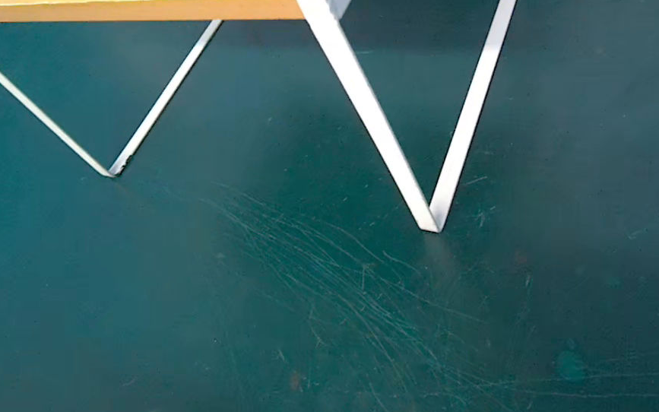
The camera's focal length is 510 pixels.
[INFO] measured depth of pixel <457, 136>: 33.0 centimetres.
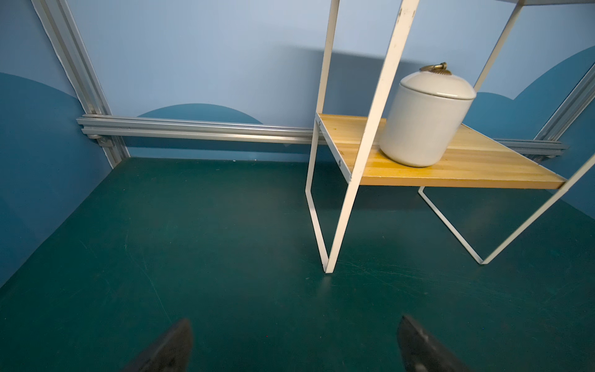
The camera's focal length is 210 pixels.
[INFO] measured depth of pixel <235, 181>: 45.7 centimetres.
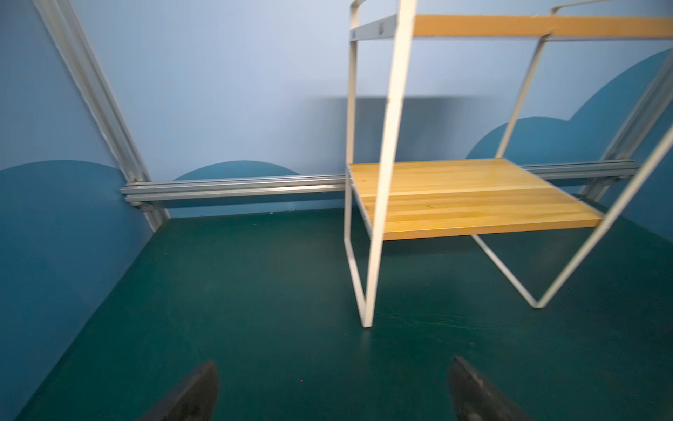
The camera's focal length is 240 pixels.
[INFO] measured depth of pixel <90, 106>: 42.9 centimetres.
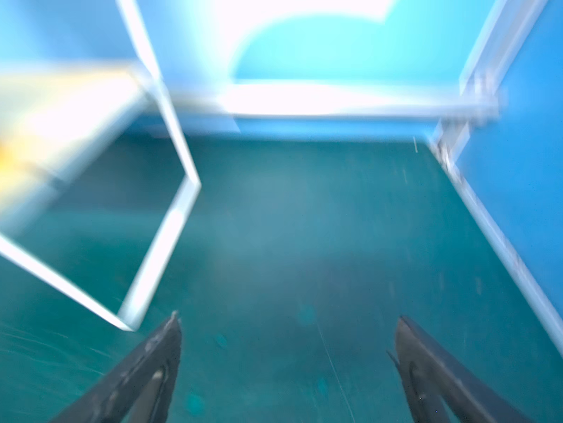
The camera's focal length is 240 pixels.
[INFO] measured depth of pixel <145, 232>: 33.0 centimetres.
